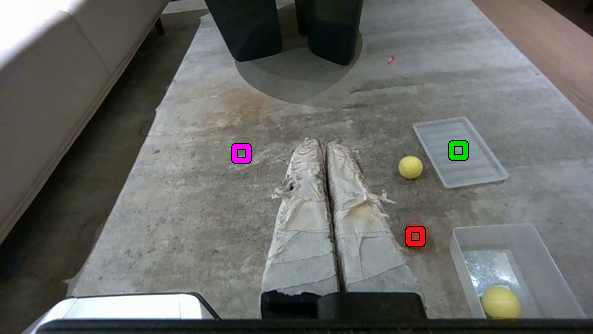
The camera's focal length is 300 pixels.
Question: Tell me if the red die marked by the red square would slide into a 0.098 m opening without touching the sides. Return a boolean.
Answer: True

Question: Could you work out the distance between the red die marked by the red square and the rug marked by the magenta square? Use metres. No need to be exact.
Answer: About 0.61 m.

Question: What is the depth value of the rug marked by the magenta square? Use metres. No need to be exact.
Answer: About 1.02 m.

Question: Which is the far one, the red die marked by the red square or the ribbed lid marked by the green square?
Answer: The ribbed lid.

